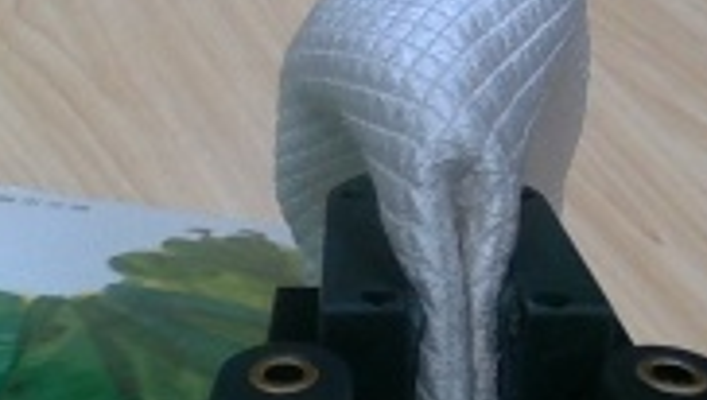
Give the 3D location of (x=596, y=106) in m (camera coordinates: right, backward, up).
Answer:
(0.102, -0.358, 0.039)

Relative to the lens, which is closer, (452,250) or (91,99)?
(452,250)

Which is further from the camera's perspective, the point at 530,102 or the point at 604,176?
the point at 604,176

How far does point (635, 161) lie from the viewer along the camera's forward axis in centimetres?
34.3

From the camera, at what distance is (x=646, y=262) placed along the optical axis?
0.314 m

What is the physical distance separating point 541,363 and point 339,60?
4.1 centimetres

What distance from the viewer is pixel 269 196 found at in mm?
304

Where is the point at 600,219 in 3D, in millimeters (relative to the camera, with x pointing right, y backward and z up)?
(94, -322, -7)

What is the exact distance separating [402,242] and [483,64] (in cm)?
2.1

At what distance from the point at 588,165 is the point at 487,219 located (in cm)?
26.5

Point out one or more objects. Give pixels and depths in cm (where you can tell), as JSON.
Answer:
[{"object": "white quilted cloth", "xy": [456, 33], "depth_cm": 9.1}, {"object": "green caterpillar", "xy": [5, 347]}]

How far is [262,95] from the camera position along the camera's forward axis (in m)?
0.333

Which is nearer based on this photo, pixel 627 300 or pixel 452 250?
pixel 452 250

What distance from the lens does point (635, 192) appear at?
1.091ft

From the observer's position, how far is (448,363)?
0.080 metres

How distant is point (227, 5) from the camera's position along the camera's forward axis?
36.0cm

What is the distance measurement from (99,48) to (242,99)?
0.061m

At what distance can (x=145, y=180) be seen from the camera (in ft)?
0.984
